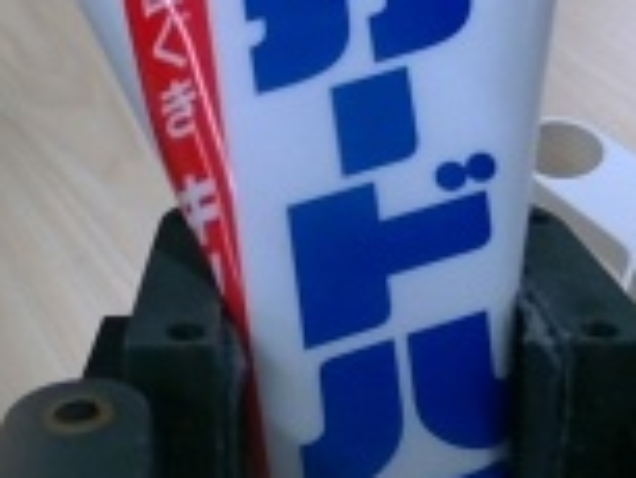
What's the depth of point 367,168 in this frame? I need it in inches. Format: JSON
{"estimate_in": 3.1}
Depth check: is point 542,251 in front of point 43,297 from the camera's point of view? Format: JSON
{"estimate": true}
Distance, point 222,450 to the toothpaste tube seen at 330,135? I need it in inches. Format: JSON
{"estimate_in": 1.1}
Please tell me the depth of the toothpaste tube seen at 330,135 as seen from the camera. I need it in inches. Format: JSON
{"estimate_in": 3.1}
